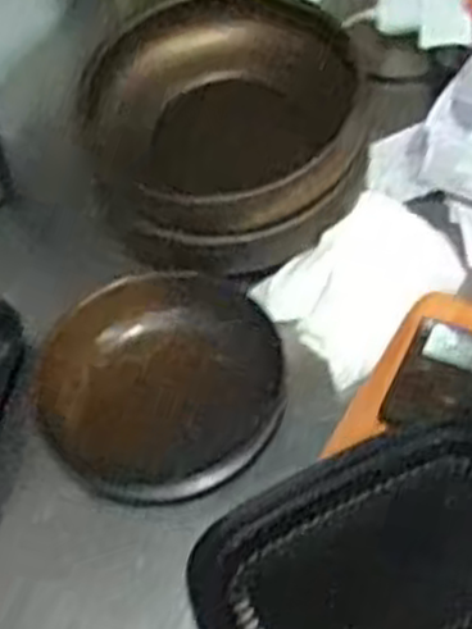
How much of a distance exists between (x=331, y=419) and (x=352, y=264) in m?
0.136

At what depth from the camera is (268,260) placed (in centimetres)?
86.1

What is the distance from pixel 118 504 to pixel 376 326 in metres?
0.260

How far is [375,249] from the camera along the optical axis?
868 mm

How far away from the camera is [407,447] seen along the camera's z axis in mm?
705

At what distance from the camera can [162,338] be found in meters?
0.842

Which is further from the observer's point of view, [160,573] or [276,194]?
[276,194]

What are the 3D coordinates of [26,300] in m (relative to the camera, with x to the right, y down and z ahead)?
(-0.207, -0.011, 1.046)

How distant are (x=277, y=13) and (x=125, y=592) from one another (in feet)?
1.726

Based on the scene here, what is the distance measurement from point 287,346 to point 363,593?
9.74 inches

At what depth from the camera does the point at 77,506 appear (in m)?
0.791

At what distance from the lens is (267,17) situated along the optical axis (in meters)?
0.946

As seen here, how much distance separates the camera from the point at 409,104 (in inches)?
38.40

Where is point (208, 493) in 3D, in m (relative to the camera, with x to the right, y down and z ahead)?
(-0.022, 0.137, 0.770)

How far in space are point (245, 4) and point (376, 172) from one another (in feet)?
0.597

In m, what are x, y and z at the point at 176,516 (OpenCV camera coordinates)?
(-0.046, 0.154, 0.767)

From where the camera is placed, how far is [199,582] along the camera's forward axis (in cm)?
67.7

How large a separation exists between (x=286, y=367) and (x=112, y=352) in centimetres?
14.2

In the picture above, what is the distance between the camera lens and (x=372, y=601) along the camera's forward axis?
2.160 ft
